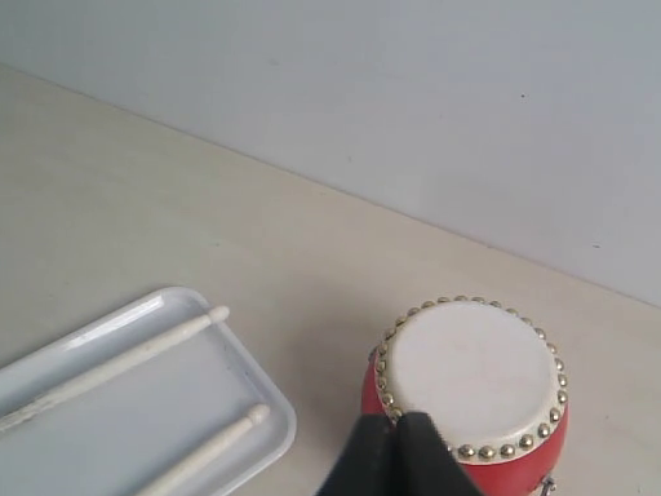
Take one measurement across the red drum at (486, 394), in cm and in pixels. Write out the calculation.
Actual size ≈ 13.2 cm
Opposite edges: (391, 327), (560, 446)
Apparent size = √((560 - 391)² + (446 - 327)²) = 207 px
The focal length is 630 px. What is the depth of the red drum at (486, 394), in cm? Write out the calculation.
Distance = focal length × actual size / apparent size = 630 × 13.2 / 207 = 40.2 cm
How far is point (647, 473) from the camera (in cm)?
47.8
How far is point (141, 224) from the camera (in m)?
0.638
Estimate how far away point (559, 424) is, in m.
0.399
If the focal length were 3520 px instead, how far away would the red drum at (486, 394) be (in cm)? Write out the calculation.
Distance = focal length × actual size / apparent size = 3520 × 13.2 / 207 = 224.5 cm
